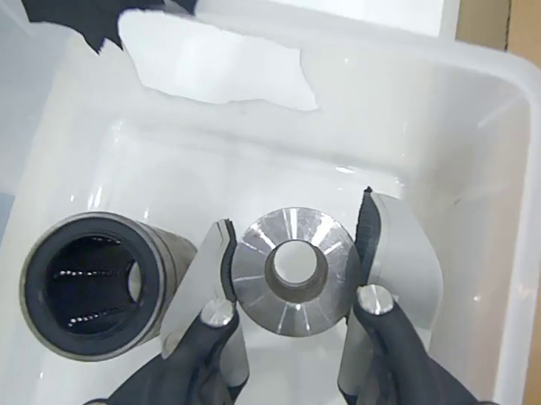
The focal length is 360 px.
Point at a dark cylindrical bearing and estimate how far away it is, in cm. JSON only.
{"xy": [102, 278], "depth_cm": 14.6}
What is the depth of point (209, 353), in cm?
8.0
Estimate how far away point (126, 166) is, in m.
0.196
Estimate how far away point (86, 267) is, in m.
0.136
